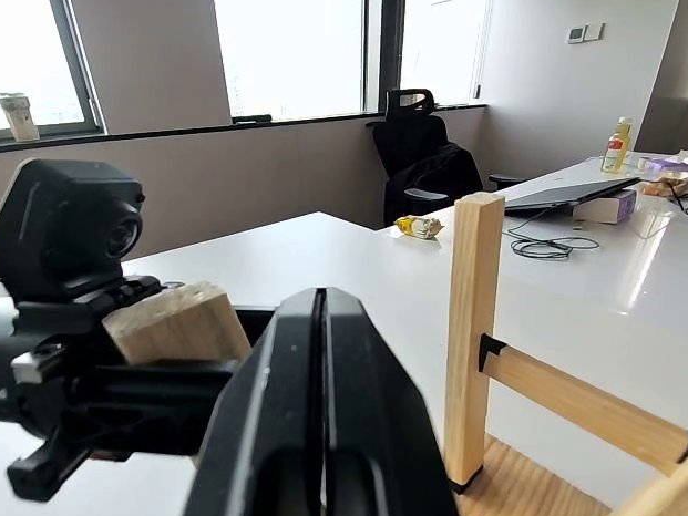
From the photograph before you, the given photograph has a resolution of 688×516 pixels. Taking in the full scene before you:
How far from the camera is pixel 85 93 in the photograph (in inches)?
44.67

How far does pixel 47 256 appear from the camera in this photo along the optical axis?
0.120 m

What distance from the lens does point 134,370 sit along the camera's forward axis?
0.360 ft

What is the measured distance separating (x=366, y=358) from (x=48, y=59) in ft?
5.070

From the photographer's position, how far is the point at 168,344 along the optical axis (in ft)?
0.389

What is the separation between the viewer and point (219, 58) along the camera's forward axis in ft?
4.180

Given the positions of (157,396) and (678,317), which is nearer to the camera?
(157,396)

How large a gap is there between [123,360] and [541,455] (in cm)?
34.6

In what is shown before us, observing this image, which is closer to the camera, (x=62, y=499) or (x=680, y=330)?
(x=62, y=499)

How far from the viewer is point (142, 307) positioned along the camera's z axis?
0.122 meters

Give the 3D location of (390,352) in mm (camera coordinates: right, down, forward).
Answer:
(10, 21, 73)

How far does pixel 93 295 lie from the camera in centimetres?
12.8

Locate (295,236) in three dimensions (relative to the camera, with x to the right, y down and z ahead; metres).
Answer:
(-0.119, -0.052, 0.811)

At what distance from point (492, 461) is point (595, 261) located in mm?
538

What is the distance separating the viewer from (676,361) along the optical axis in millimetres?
406

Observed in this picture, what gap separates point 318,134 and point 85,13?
0.889m

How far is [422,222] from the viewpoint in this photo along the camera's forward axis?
771 mm

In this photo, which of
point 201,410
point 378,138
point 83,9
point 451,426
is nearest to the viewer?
point 201,410

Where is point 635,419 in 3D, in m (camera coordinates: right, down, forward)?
(0.154, 0.085, 0.178)

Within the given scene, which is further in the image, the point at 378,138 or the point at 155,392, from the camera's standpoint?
the point at 378,138

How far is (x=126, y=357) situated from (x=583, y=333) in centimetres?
53.1

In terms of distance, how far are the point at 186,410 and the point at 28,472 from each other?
0.052m

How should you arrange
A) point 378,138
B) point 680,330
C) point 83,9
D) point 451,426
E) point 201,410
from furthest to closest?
point 378,138
point 83,9
point 680,330
point 451,426
point 201,410
